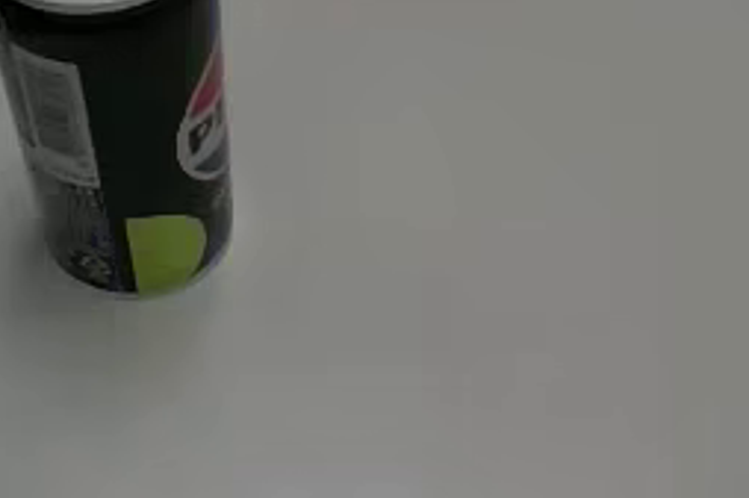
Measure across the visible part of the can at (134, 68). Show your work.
Physical span: about 4.7 cm
Opposite edges: (11, 102), (219, 45)
Span in the image = sqrt((219 - 11)^2 + (102 - 45)^2) = 216 px
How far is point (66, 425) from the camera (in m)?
0.28
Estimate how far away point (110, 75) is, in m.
0.24
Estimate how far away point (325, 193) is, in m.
0.33
